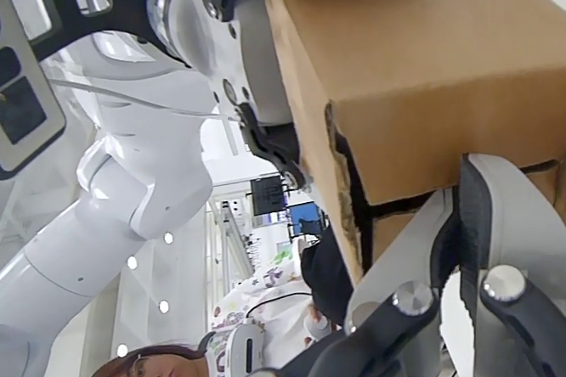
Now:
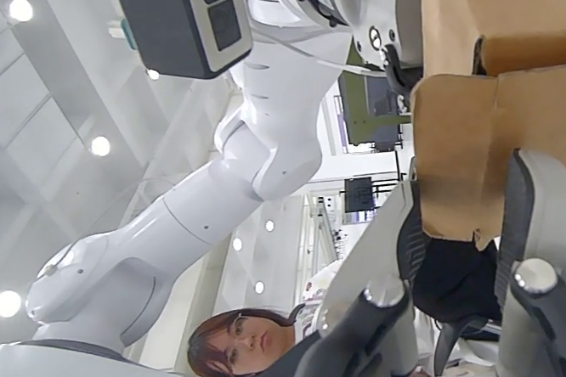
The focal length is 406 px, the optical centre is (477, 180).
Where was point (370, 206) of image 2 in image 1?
[282, 206]
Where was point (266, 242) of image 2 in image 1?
[166, 255]
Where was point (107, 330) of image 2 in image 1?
out of view
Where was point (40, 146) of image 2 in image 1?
out of view
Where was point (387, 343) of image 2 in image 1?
on the gripper
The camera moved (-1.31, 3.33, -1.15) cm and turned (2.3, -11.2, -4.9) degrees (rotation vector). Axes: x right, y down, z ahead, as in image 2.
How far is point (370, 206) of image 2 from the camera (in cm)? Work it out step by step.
Same point in image 1: (282, 206)
Lens distortion: small
With the camera's turn undone = (282, 206) rotated by (-2.3, 11.2, 4.9) degrees = (370, 208)
Disparity in y = 208 - 206 = 2 px, too small to triangulate
Depth: about 595.8 cm
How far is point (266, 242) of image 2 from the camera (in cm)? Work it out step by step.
Same point in image 1: (166, 255)
Lens distortion: too large to triangulate
Depth: about 601.4 cm
